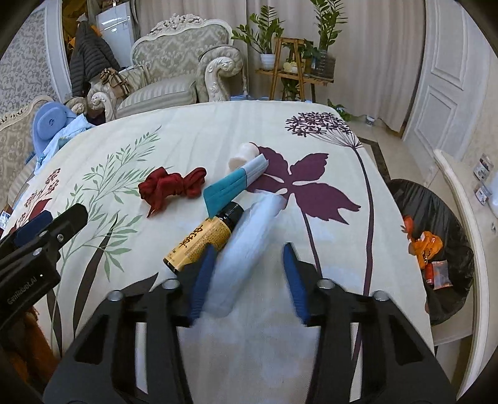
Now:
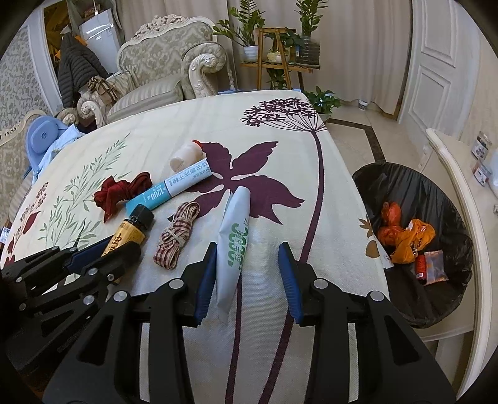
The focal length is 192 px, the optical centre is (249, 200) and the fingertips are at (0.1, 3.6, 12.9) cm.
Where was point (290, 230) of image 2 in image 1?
[355, 231]
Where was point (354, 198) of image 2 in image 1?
[394, 208]
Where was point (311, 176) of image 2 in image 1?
[361, 187]
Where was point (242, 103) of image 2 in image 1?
[282, 112]
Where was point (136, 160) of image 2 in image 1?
[177, 154]
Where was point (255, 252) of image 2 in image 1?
[332, 250]
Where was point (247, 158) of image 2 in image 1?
[304, 166]
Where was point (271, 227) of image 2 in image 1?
[340, 228]
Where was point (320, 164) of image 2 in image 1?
[365, 177]
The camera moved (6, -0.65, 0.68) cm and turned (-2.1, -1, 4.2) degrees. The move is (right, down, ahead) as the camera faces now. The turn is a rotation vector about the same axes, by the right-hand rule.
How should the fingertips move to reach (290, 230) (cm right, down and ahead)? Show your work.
Same point in image 1: (355, 231)
Lens distortion: too large to triangulate
Estimated depth ≈ 12.8 cm
Right of the camera = (x - centre x) * depth / focal length = (290 - 249) * 12.8 / 192 = 2.7 cm
Down from the camera = (y - centre y) * depth / focal length = (230 - 200) * 12.8 / 192 = 2.0 cm
Offset = (right, down, depth) - fingertips = (2.7, 2.0, 12.8) - (0.1, 3.6, 12.9) = (2.6, -1.6, -0.1) cm
Would the fingertips close on that exact spot? maybe
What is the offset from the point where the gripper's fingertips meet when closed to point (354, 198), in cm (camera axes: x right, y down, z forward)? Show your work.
Same point in image 1: (394, 208)
Lens distortion: too large to triangulate
Estimated depth ≈ 14.0 cm
Right of the camera ≈ 8.6 cm
Down from the camera ≈ -0.2 cm
Offset = (right, down, depth) - fingertips = (8.6, -0.2, 14.0) - (0.1, 3.6, 12.9) = (8.5, -3.8, 1.1) cm
Would the fingertips close on that exact spot? no
